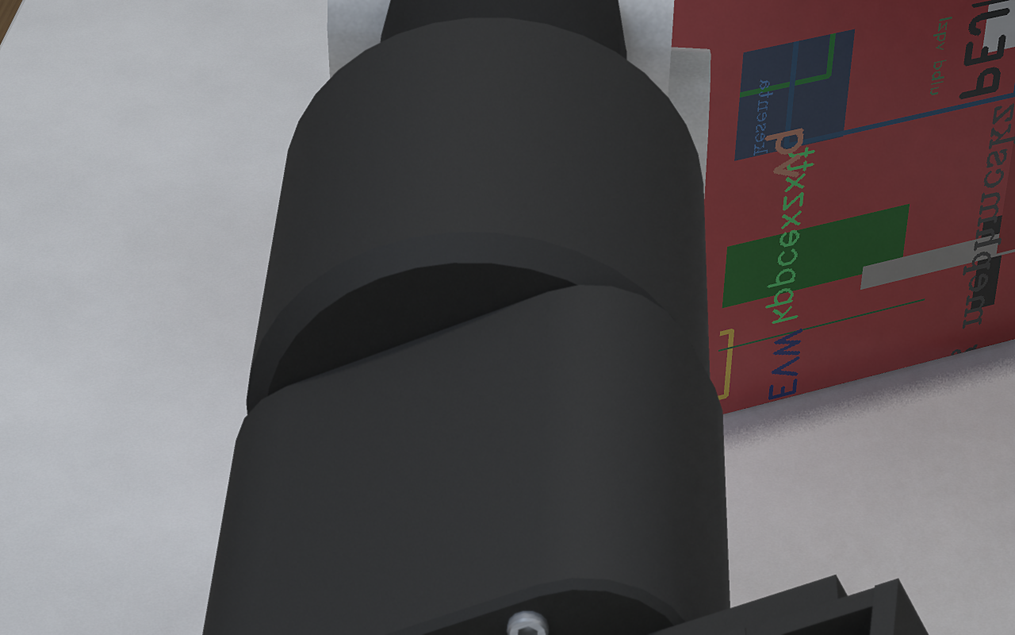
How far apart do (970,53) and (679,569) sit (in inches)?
19.29

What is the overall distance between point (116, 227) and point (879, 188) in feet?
0.847

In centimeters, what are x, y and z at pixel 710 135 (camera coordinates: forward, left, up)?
(79.3, -5.7, 5.1)

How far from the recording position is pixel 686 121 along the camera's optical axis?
586 mm

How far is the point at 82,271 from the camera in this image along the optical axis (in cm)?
91.2

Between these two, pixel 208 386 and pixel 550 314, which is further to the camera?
pixel 208 386

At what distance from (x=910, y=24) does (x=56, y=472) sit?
0.279m

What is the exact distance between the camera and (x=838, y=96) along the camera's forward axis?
804mm

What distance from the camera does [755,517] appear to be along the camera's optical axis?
2.695 ft

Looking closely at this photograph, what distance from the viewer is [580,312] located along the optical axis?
1.254ft

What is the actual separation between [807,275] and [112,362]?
215mm

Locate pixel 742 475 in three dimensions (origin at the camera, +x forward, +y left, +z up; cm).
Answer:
(83.7, -6.9, -4.6)

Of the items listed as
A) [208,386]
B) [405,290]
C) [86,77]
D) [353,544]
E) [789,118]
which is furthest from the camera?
[86,77]

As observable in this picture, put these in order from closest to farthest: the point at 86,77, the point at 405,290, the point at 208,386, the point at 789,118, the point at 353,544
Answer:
1. the point at 353,544
2. the point at 405,290
3. the point at 789,118
4. the point at 208,386
5. the point at 86,77

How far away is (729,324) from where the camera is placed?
2.749 ft

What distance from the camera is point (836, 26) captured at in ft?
2.590

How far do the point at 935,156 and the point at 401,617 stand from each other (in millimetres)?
511

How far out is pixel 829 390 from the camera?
870 mm

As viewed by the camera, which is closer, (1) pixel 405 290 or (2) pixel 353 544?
(2) pixel 353 544

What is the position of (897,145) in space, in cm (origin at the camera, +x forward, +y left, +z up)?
(82.4, -11.3, 5.0)

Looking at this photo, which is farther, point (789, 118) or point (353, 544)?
point (789, 118)

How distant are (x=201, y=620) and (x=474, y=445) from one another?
1.395 ft

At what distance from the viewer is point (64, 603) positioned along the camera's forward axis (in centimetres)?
78.5
